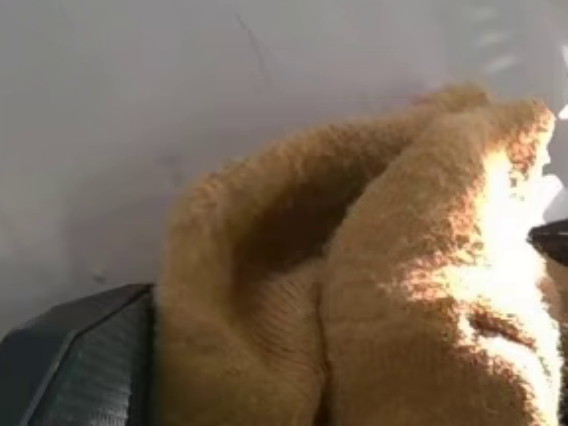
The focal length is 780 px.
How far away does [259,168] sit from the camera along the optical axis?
11.1 cm

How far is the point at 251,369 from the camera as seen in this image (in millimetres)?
93

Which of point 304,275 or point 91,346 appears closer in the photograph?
point 91,346

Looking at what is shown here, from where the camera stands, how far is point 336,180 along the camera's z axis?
121mm

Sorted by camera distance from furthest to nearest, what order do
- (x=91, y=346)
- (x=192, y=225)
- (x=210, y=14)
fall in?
1. (x=210, y=14)
2. (x=192, y=225)
3. (x=91, y=346)

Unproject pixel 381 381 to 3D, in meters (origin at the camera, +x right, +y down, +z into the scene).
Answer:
(0.012, 0.021, 0.093)

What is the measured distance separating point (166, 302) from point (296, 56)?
78 mm

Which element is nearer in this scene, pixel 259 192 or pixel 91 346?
pixel 91 346

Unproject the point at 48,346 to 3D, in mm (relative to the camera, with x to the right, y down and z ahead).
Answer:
(-23, 13, 79)

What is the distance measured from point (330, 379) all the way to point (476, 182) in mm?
37

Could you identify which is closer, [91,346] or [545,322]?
[91,346]

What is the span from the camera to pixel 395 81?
195mm

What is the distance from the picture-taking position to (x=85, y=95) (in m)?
0.109

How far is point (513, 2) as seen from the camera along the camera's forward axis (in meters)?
0.316

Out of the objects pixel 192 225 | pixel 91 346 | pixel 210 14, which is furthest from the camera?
pixel 210 14

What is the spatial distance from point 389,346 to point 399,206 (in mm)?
22

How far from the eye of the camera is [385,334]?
0.305ft

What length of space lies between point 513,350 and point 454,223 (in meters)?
0.020

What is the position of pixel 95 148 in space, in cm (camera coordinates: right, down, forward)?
(-2.5, -0.8, 10.6)

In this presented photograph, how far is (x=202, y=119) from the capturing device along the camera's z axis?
0.124m

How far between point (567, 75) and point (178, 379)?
0.310 m

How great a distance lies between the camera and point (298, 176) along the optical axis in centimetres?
11.5
